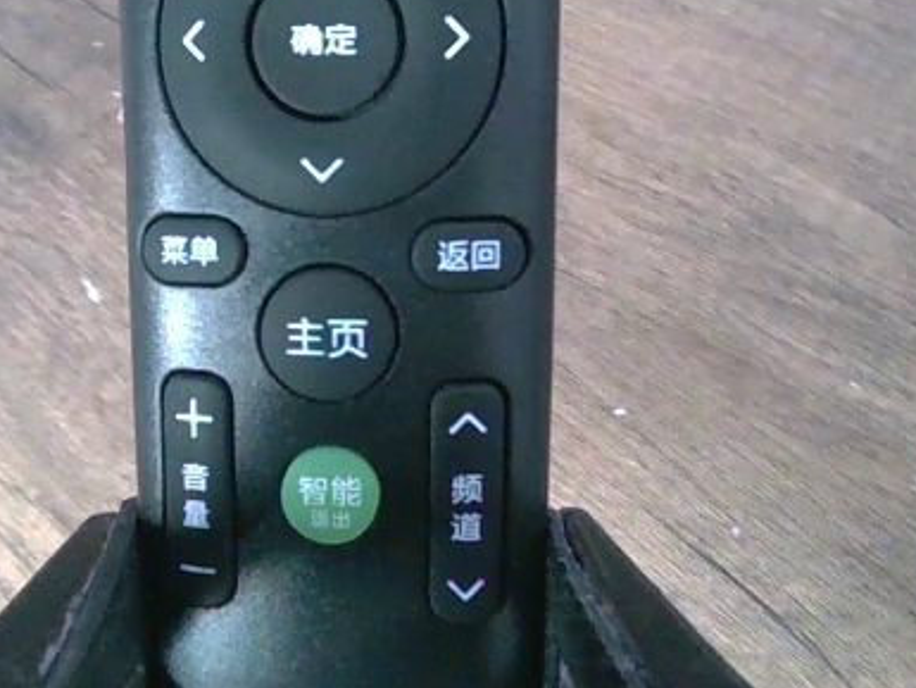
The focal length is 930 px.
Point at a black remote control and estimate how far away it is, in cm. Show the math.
Position in the image: (327, 139)
Edges: (132, 233), (553, 233)
Apparent size = 553 − 132 = 421 px
Real size ≈ 3.7 cm
Distance from the camera = focal length × real size / apparent size = 930 × 3.7 / 421 = 8.2 cm
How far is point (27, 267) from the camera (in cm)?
30.6
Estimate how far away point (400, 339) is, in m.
0.079
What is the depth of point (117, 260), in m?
0.293
